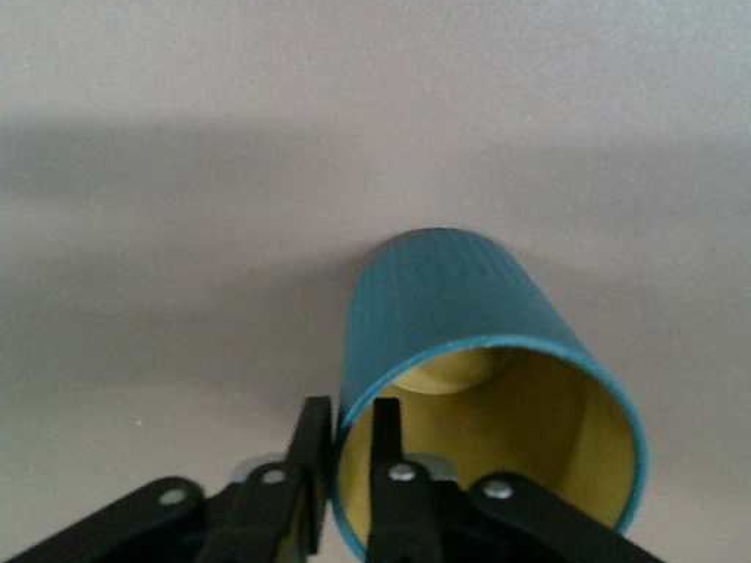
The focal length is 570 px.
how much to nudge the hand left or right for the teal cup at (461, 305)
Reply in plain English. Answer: The arm's lateral step to align the jaws with the teal cup at (461, 305) is 3.0cm right.
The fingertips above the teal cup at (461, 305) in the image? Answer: No.
